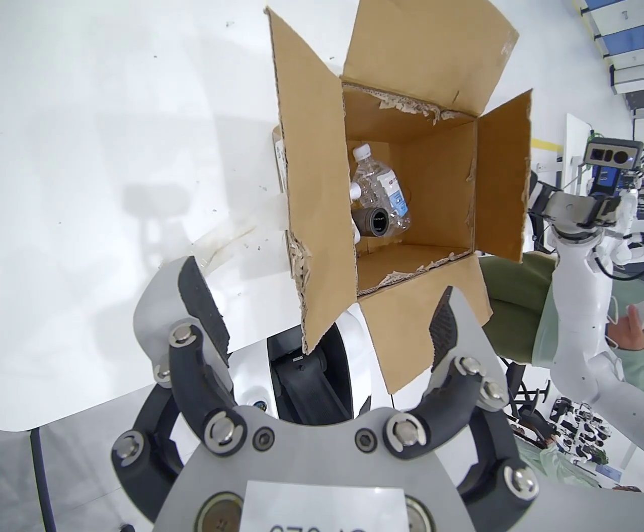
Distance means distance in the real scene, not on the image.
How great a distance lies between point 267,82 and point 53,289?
38.3 cm

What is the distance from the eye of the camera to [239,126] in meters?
0.333

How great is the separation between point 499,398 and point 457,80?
1.274 feet

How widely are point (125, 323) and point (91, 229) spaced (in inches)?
4.66

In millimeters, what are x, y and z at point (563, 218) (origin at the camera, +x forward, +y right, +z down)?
(332, 373, -77)

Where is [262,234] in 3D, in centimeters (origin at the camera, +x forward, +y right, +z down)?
(37.8, -7.9, -5.7)

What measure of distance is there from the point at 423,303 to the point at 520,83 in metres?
3.018

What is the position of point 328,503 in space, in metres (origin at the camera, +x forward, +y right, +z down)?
(0.047, 0.003, 0.048)

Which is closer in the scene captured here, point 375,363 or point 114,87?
point 114,87

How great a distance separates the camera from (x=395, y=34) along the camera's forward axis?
218mm

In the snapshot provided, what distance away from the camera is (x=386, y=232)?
1.455 feet

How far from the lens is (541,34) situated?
2128 mm

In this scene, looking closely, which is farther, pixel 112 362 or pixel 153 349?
pixel 112 362

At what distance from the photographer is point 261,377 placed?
0.729m

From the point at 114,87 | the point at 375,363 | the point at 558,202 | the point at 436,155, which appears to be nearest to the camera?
the point at 114,87

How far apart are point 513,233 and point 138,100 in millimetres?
528

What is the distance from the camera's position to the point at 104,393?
0.288 m

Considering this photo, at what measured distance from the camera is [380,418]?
6.1 centimetres

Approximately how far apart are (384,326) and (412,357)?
6.2 centimetres

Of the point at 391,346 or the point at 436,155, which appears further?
the point at 436,155

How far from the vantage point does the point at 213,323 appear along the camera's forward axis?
3.90 inches

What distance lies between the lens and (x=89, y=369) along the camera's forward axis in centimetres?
27.6

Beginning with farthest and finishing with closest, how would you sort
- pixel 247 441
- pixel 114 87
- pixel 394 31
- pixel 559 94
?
pixel 559 94 → pixel 114 87 → pixel 394 31 → pixel 247 441
